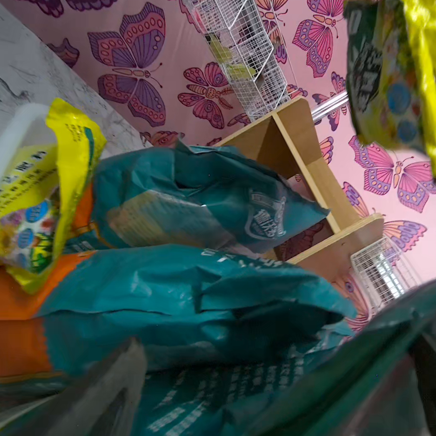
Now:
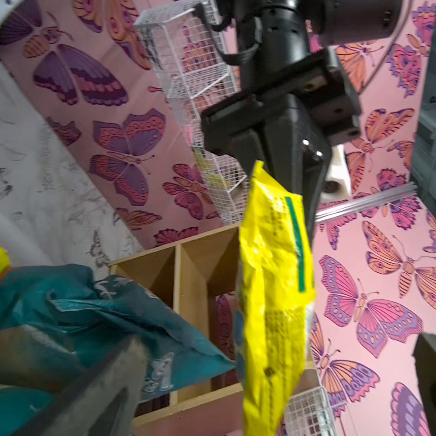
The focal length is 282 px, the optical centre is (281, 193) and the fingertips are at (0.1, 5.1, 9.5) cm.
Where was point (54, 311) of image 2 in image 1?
[171, 174]
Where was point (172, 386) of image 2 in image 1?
[285, 232]
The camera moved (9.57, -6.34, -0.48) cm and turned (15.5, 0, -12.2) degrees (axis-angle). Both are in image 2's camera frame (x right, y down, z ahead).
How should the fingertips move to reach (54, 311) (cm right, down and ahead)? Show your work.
Match in image 1: (171, 174)
Lens distortion: small
With the camera's turn undone = (171, 174) rotated by (-15.5, 0, 12.2) degrees = (169, 227)
Parallax in x = 169 - 54 = 115 px
Pixels from centre = 169 - 281 = -112 px
Depth = (focal length * move right - pixels from centre * move ahead) / parallax = (282 * 9.57 - (-112) * (-0.48)) / 115 = (2698.74 - 53.76) / 115 = 2644.98 / 115 = 23.0 cm
Right of the camera: about -18.6 cm
Down from the camera: about 9.1 cm
From the fingertips = (right, down, depth) - fingertips = (-18.6, 9.1, 23.0) - (0.1, 5.1, 9.5) = (-18.7, 4.0, 13.5) cm
Between the fingers? no
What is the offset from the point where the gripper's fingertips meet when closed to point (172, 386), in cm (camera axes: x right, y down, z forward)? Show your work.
Match in image 1: (285, 232)
Lens distortion: small
With the camera's turn undone = (285, 232) rotated by (-15.5, 0, 12.2) degrees = (268, 314)
Parallax in x = 268 - 172 = 96 px
Pixels from centre = 268 - 281 = -13 px
Depth = (focal length * move right - pixels from centre * move ahead) / parallax = (282 * 9.57 - (-13) * (-0.48)) / 96 = (2698.74 - 6.24) / 96 = 2692.5 / 96 = 28.0 cm
Right of the camera: about -10.9 cm
Down from the camera: about 18.0 cm
From the fingertips = (right, down, depth) - fingertips = (-10.9, 18.0, 28.0) - (0.1, 5.1, 9.5) = (-11.0, 12.9, 18.5) cm
Between the fingers? no
